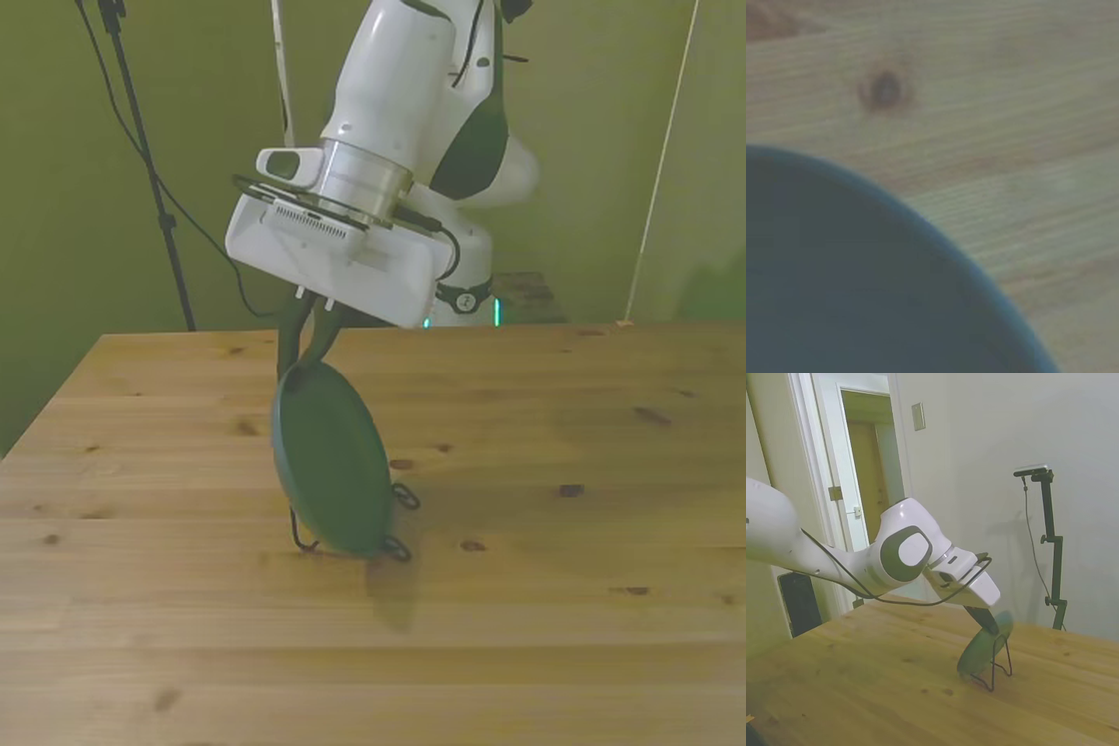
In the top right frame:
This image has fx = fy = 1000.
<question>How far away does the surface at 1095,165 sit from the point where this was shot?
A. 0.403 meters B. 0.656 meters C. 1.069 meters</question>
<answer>A.</answer>
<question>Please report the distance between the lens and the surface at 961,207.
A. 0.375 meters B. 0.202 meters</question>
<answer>A.</answer>
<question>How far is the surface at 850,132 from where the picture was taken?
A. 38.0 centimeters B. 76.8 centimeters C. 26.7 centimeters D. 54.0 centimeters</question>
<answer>A.</answer>
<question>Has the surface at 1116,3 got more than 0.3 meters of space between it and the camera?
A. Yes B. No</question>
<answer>A.</answer>
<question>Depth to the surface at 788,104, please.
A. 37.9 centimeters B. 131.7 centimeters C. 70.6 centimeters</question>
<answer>A.</answer>
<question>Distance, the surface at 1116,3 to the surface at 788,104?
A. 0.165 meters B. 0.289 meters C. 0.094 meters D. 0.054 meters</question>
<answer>A.</answer>
